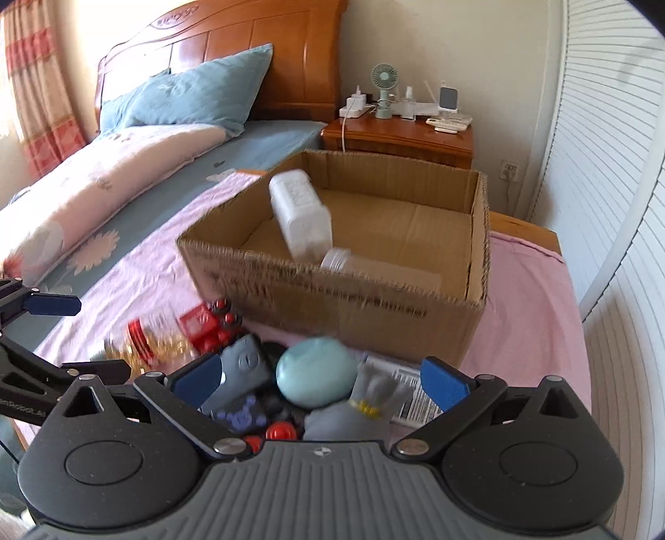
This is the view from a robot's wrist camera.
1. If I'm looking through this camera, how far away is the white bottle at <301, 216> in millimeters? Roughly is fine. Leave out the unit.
260
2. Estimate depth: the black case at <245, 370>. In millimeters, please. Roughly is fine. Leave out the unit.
215
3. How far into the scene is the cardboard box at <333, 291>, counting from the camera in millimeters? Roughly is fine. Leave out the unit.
208
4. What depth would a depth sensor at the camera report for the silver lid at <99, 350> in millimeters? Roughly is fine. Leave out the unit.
213
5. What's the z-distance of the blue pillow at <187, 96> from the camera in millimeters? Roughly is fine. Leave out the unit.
908
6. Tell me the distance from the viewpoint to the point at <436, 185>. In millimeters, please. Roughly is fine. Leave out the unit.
365
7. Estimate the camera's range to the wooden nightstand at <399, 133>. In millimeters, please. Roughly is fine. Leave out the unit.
844
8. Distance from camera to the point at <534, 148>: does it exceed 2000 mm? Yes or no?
No.
